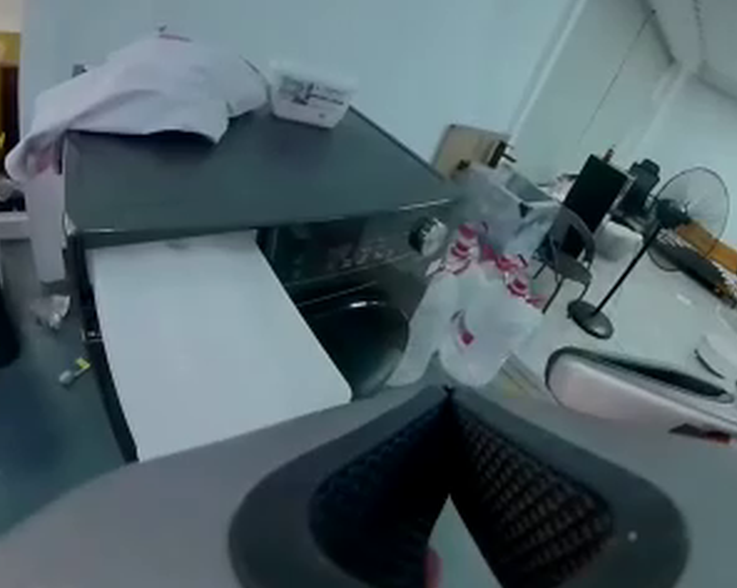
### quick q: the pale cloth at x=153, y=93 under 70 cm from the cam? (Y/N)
Y

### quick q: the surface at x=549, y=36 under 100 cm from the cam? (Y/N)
N

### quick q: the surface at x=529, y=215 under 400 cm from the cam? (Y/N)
Y

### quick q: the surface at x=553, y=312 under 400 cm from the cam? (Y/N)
Y

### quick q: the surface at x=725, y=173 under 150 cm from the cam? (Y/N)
N

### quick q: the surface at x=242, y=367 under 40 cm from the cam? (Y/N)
Y

